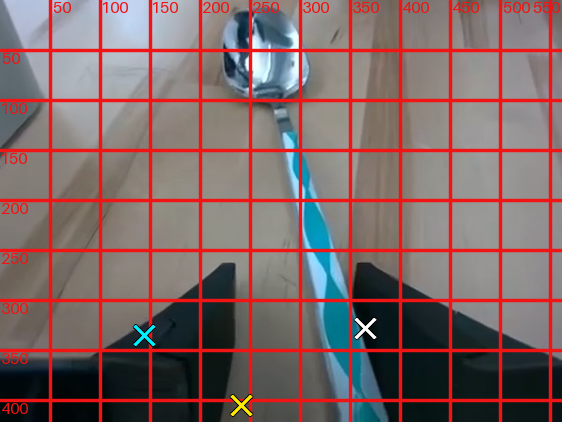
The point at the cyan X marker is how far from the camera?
63 mm

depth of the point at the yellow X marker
94 mm

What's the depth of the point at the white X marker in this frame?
97 mm

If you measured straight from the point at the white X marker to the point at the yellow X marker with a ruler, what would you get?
37 mm

